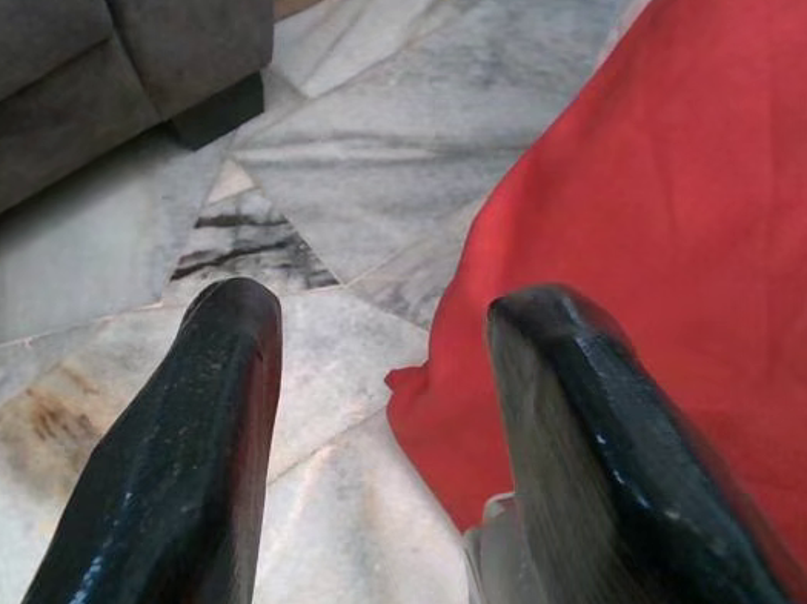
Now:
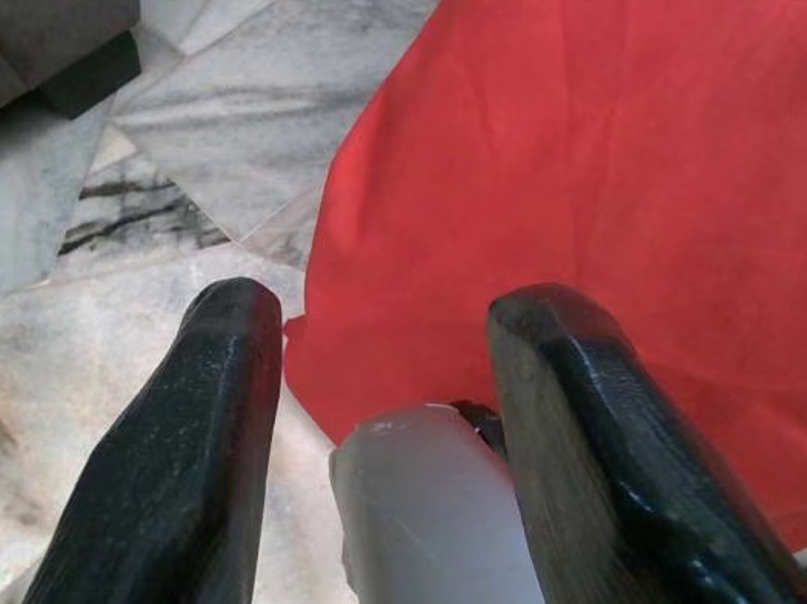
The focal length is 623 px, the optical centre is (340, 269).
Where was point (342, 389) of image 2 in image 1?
[451, 452]
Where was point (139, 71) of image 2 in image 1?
[262, 110]
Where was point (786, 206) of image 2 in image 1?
out of view
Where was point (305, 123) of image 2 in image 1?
[421, 173]
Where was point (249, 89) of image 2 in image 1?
[368, 136]
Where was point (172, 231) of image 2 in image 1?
[282, 268]
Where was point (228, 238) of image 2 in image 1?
[336, 281]
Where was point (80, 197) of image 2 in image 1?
[196, 226]
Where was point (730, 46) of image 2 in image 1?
out of view
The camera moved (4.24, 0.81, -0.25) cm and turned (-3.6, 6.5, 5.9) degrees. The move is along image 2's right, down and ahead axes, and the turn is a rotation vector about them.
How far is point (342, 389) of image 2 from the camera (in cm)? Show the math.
In image 1: (451, 452)
Lens distortion: small
With the camera's turn undone = (451, 452) rotated by (3.6, -6.5, -5.9) degrees = (394, 399)
Parallax in x = 394 - 342 = 52 px
Pixels from centre = 394 - 340 = 54 px
Depth = (focal length × move right - pixels from centre × move ahead) / parallax = (623 × 4.24 - 54 × (-0.25)) / 52 = (2641.52 - (-13.5)) / 52 = 2655.02 / 52 = 51.1 cm
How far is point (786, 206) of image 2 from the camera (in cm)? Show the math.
In image 1: out of view, so can't triangulate
Depth by eye ≈ 24.8 cm
